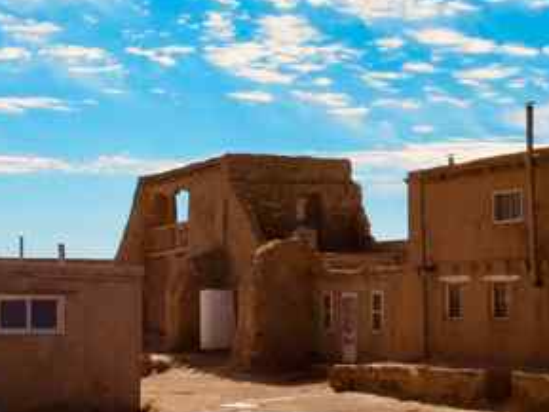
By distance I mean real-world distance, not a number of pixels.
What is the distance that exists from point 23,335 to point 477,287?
1309cm

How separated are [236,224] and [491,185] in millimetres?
12448

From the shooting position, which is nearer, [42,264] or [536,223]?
[42,264]

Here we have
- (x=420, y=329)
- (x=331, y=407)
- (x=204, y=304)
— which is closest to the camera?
(x=331, y=407)

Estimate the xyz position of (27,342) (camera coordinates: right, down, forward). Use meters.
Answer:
(-4.38, 2.42, 25.72)

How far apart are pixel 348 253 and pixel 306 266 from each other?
471 centimetres

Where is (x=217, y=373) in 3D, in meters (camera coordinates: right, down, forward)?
(-1.59, 4.64, 40.54)

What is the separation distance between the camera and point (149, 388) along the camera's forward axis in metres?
37.5

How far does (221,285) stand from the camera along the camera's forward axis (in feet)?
151

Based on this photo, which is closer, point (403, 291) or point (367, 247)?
point (403, 291)

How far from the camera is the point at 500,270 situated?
1341 inches

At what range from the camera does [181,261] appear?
47.2 meters

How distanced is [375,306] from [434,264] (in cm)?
299

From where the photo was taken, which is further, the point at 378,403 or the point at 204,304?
the point at 204,304

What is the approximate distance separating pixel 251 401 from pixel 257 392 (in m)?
2.55

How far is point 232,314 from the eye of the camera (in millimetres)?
45766

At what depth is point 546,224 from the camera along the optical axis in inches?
1284

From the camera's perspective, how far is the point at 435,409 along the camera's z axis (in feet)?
100

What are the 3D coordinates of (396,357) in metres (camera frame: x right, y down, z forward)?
(3.13, 3.91, 37.60)

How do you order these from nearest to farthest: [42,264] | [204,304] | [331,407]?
[42,264] < [331,407] < [204,304]

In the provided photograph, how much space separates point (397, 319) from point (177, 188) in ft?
47.7

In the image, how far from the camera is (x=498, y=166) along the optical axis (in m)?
34.4

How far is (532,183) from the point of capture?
33.1m
